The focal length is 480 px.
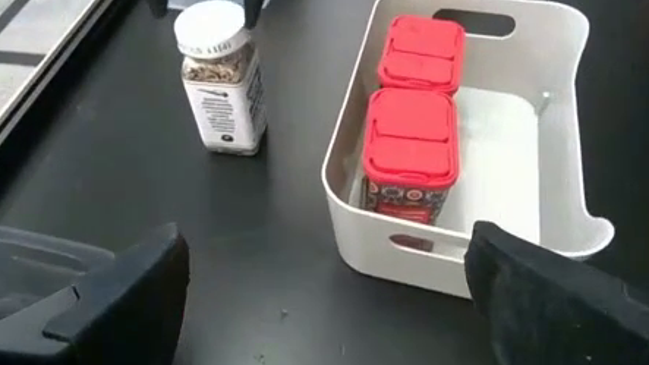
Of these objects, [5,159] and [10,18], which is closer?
[5,159]

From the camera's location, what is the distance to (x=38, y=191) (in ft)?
1.13

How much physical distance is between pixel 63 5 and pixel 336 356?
2.10 meters

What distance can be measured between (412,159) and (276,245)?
0.12 meters

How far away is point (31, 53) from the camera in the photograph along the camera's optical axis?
1.67 metres

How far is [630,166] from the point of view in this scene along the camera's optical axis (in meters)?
0.35

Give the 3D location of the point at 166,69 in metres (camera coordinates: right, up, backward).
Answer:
(-0.146, 0.104, -0.422)

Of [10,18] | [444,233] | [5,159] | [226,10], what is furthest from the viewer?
[10,18]

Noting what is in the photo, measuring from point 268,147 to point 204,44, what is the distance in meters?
0.11

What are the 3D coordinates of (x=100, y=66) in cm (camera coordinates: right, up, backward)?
(-21.2, 10.9, -42.7)

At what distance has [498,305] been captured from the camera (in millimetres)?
95

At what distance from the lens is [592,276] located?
0.264 ft

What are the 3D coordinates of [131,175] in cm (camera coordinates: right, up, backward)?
(-14.8, 0.6, -35.2)

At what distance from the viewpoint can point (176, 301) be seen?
0.305 feet

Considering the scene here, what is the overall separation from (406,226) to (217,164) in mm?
176

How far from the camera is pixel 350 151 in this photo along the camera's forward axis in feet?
0.96

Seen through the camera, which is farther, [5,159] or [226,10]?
[5,159]

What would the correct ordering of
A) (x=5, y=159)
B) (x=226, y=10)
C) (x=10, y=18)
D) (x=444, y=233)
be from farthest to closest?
(x=10, y=18) → (x=5, y=159) → (x=226, y=10) → (x=444, y=233)

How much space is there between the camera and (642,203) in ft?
1.09

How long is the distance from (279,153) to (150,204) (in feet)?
0.34

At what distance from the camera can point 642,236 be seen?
0.32 m

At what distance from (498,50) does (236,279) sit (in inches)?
9.84
